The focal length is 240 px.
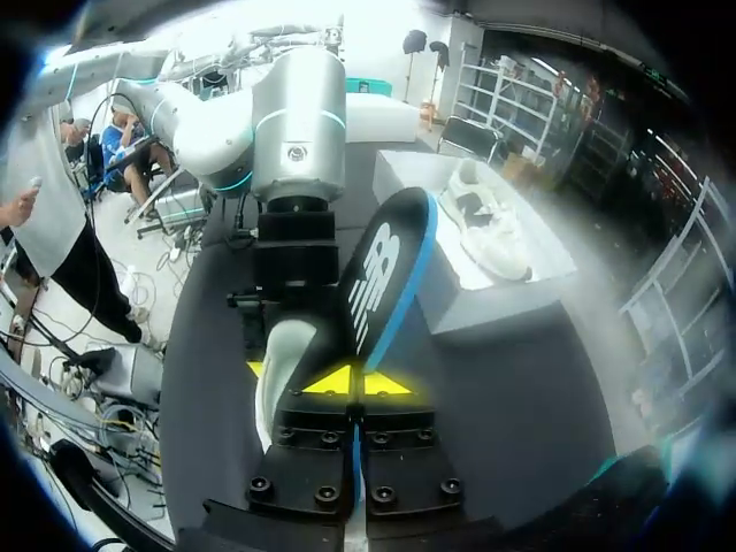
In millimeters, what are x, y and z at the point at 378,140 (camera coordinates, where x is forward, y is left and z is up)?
(791, -68, 502)

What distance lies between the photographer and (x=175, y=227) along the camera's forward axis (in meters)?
1.467

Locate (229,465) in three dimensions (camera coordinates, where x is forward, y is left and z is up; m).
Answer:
(0.184, 0.149, -0.214)

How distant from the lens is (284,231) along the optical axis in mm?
193

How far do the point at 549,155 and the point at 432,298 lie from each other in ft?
10.458

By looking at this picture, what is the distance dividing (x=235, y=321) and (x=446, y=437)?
31.6cm

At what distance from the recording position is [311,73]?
17.3 centimetres

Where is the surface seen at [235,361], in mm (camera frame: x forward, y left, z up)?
(270, 161, -108)

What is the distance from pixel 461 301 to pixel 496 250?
0.173 metres

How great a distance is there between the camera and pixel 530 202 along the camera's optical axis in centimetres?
227.1

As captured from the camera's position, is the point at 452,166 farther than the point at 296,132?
Yes

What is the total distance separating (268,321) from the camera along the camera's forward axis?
0.202 metres

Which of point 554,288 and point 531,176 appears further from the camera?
point 531,176

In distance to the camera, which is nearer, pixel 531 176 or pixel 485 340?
pixel 485 340

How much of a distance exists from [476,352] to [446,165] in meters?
0.431

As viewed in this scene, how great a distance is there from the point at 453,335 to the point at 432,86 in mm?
4541

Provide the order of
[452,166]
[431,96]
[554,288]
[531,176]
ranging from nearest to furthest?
[554,288]
[452,166]
[531,176]
[431,96]

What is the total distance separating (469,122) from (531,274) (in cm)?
124.7

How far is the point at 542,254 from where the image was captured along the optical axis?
37.4 centimetres

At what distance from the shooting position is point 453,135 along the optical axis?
122.1cm

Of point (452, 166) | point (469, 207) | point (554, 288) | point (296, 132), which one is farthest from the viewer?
point (452, 166)

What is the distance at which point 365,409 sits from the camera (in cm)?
7.7

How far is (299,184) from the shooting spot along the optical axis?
7.66 inches
